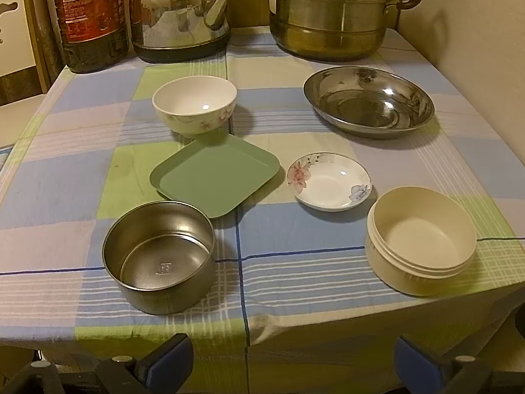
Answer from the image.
**Question:** Please work out how wide the small flowered saucer at (328, 180) is.
**Answer:** The physical width of the small flowered saucer at (328, 180) comes out to 10.6 cm.

**Question:** Compute the norm of the vector from the cream bowl at (421, 246) to the small flowered saucer at (328, 180).
**Answer:** The segment joining the cream bowl at (421, 246) and the small flowered saucer at (328, 180) has a length of 14.6 cm.

**Question:** distance from the table at (27, 311) to the wide steel dish at (368, 100)?
**Answer:** Straight-line distance, the table at (27, 311) to the wide steel dish at (368, 100): 60.3 cm.

**Question:** Can you see whether the green square plate at (214, 176) or the oil bottle at (87, 5) is farther from the camera?
**Answer:** Between the oil bottle at (87, 5) and the green square plate at (214, 176), the one that lies farther from the camera is the oil bottle.

**Question:** Range to the steel bowl at (158, 255)?
**Answer:** The steel bowl at (158, 255) has a depth from the camera of 38.8 cm.

**Question:** Can you tell me whether the table at (27, 311) or the wide steel dish at (368, 100) is closer to the camera?
**Answer:** Measured from the camera, the closer of the table at (27, 311) and the wide steel dish at (368, 100) is the table.

